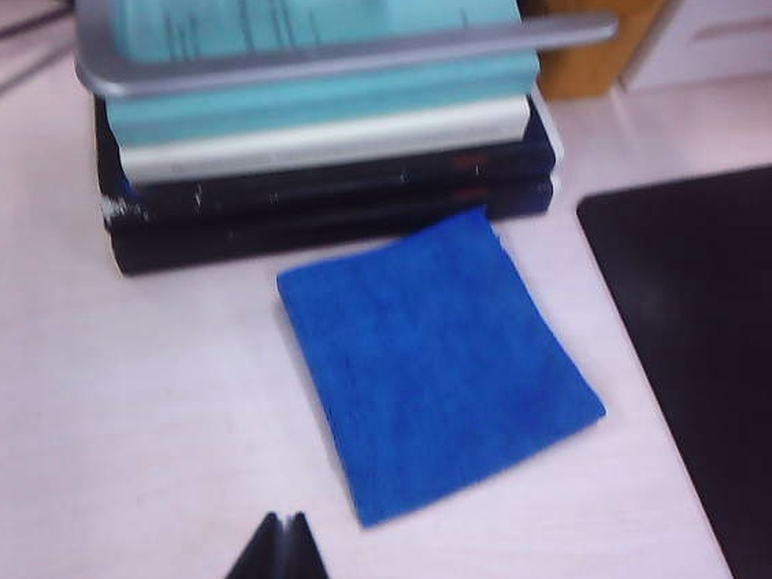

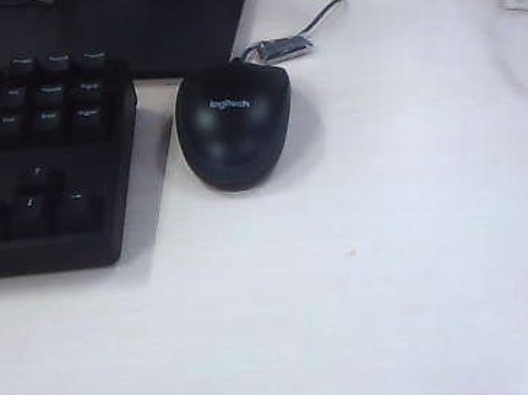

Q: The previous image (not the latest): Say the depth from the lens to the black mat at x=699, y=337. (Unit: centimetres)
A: The black mat at x=699, y=337 sits about 40.5 cm away.
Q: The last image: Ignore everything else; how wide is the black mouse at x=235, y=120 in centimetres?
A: It's about 5.7 cm across.
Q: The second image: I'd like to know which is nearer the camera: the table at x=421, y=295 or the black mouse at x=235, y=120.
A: The table is closer to the camera.
